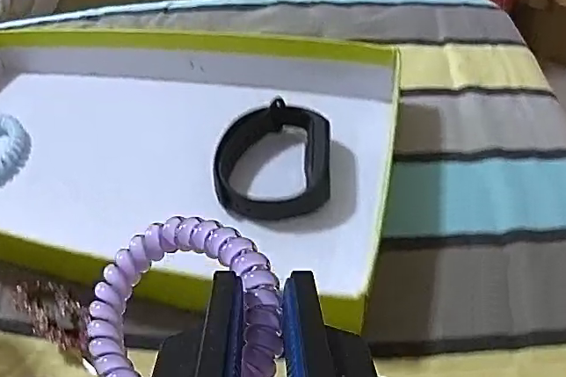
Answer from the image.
Q1. If the picture stays fixed, which way must the frame move to put the striped cloth near 507,302 in the centre, left or right?
A1. Right.

Q2. If the camera's view of one object were obstructed by the other after lining them up, which would be doing the obstructing, the purple coil near 199,235 or the black wristband near 263,120?
A2. The purple coil.

